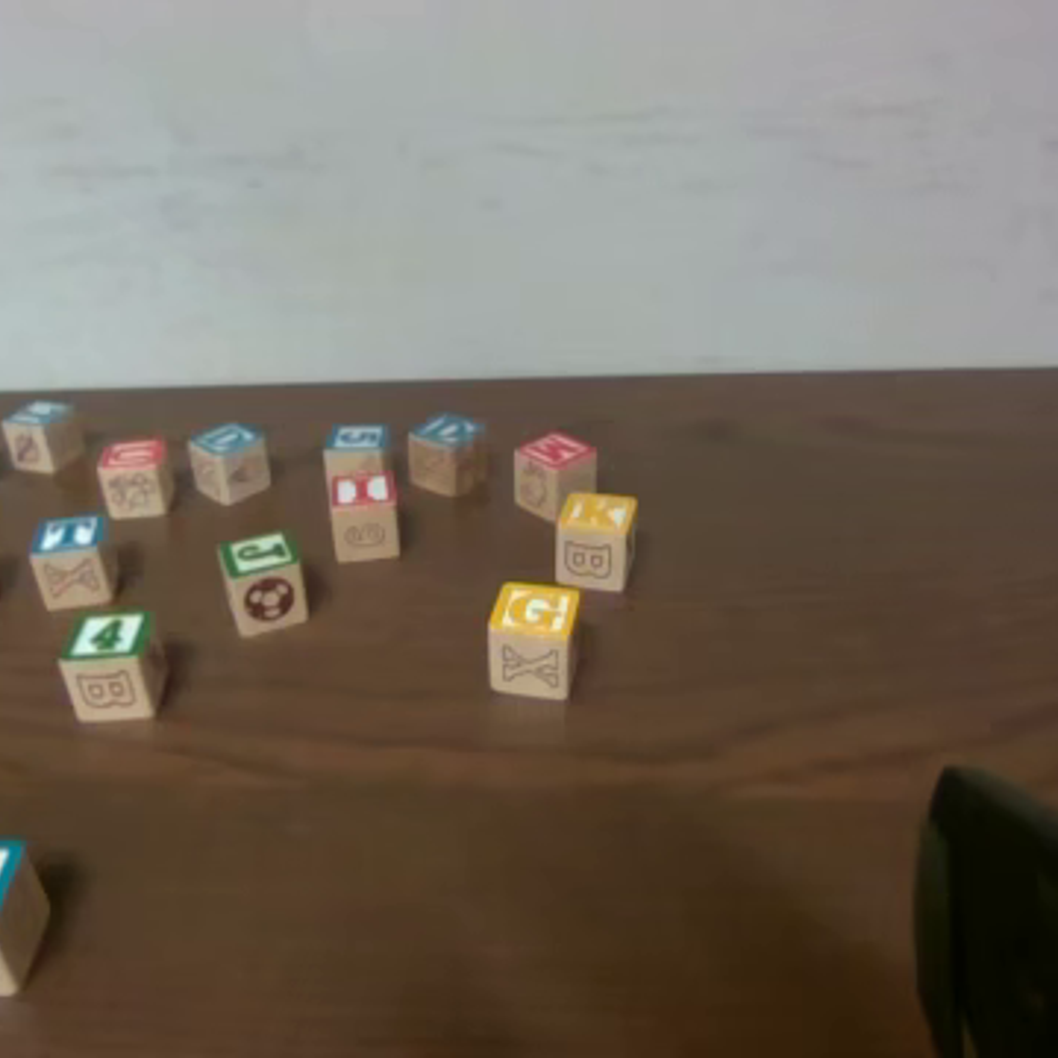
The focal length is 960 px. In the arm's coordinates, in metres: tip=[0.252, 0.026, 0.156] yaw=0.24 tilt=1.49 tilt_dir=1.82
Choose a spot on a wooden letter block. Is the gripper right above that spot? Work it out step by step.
Wooden letter block: at (533, 615)
Going straight down, the gripper lands: below the image
Offset right in the image ≈ 0.032 m
Offset up in the image ≈ 0.223 m
Image right, in the arm's axes = (cos(yaw), sin(yaw)) = (cos(0.24), sin(0.24)) = (0.971, 0.238)
Image up, in the arm's axes = (-sin(yaw), cos(yaw)) = (-0.238, 0.971)
Move = offset right × image right + offset up × image up = 0.032 × (0.971, 0.238) + 0.223 × (-0.238, 0.971) = (-0.022, 0.224) m
Target = tip + move = (0.252, 0.026) + (-0.022, 0.224) = (0.230, 0.250) m
Distance to move = √((-0.022)² + 0.224²) = 0.225 m
Lined up (within 0.02 m)? 0.225 ≥ 0.02, so no
